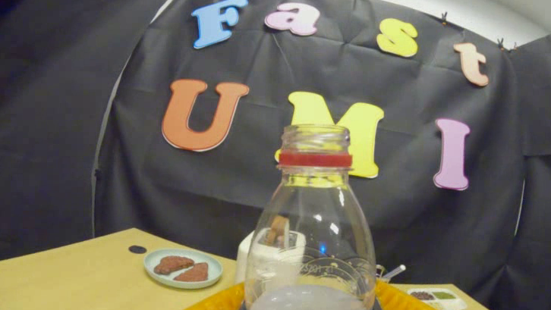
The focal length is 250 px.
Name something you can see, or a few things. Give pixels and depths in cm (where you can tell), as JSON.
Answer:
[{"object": "small white dish", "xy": [439, 297], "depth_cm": 44.6}, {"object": "white cup", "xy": [265, 249], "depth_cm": 9.5}, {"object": "small pale plate", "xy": [184, 269], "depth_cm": 51.5}, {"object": "clear bottle", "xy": [310, 265]}, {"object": "red ring", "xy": [315, 159]}, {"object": "wooden table", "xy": [67, 295]}]

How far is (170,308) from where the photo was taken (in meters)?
0.33

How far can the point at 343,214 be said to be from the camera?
9.3 cm

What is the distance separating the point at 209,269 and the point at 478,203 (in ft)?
3.03

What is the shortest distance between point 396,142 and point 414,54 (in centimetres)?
46.5

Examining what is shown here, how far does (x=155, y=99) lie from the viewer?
88.7cm

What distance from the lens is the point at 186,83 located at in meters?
0.89

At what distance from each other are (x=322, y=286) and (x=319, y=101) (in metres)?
0.79

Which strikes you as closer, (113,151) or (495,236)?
(495,236)

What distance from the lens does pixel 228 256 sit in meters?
0.73

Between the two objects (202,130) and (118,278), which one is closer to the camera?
(118,278)

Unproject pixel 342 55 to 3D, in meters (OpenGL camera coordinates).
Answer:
(0.237, 0.438, -0.849)

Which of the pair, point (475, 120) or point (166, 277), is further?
point (475, 120)

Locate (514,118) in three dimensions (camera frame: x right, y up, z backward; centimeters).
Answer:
(102.9, 23.9, -70.7)

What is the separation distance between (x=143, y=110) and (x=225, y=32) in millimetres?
488

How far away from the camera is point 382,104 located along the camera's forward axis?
2.624 ft

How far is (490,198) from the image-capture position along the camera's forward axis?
66.3cm

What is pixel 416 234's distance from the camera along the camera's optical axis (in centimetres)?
68.2
